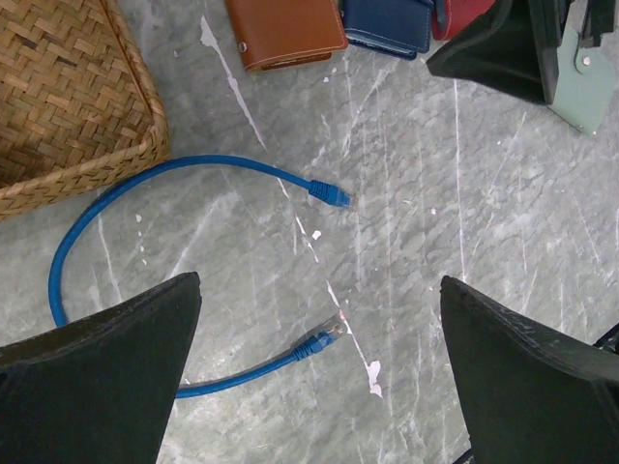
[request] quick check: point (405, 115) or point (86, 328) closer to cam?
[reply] Point (86, 328).
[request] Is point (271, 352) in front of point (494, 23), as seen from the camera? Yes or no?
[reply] No.
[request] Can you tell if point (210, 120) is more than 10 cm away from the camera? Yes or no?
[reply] Yes.
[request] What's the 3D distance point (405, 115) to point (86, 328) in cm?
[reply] About 31.2 cm.
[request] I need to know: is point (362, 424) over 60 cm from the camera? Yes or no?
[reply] No.
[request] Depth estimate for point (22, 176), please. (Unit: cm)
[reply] About 26.5 cm.
